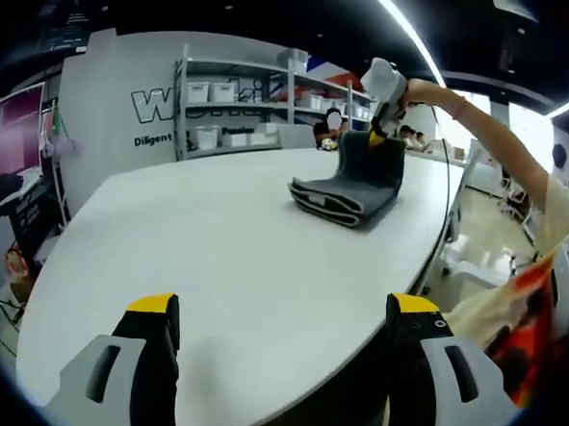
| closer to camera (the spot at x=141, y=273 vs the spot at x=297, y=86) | spot at x=141, y=273 |
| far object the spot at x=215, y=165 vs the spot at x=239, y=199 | spot at x=215, y=165 |
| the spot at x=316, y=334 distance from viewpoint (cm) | 13 |
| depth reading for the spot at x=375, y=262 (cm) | 22 |
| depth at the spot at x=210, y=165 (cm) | 82 |
